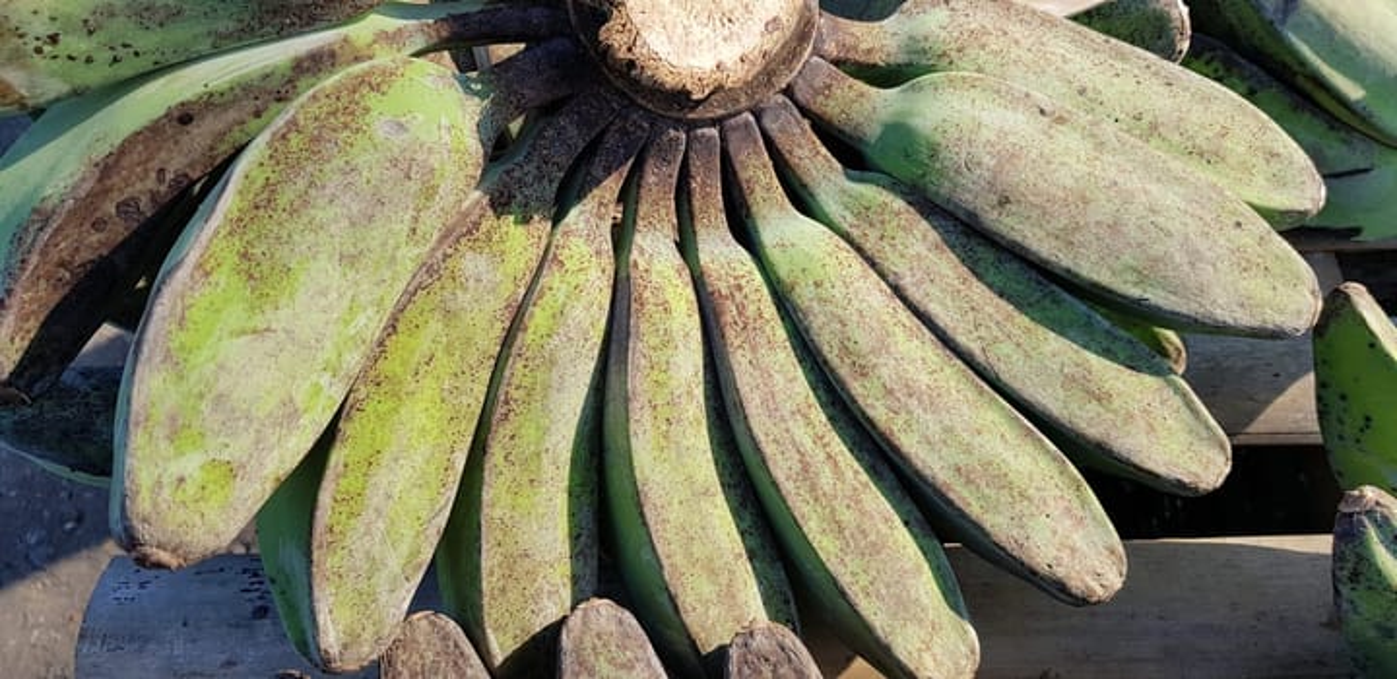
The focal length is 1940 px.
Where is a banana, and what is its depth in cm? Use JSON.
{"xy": [1073, 206], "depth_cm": 51.0}
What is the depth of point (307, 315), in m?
0.462
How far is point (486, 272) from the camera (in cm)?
49.6
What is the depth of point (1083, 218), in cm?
51.0
